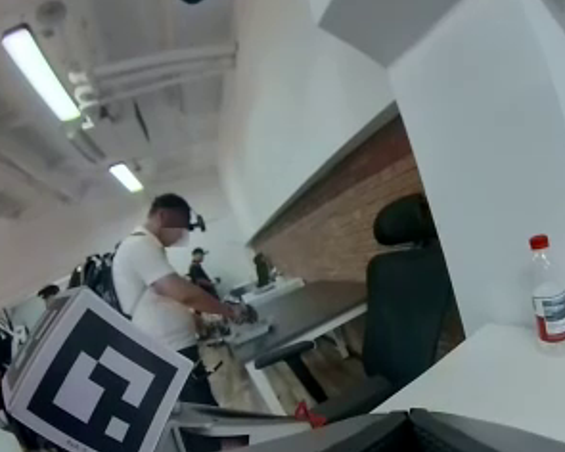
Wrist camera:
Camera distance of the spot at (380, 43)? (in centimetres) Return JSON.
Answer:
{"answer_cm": 63.6}
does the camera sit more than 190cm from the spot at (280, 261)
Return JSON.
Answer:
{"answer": true}
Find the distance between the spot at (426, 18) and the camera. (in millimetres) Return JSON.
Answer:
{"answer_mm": 509}
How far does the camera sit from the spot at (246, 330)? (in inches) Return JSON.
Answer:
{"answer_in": 57.6}
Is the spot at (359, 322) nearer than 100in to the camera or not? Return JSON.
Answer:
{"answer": true}
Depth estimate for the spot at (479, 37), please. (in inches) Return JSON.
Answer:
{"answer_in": 16.3}
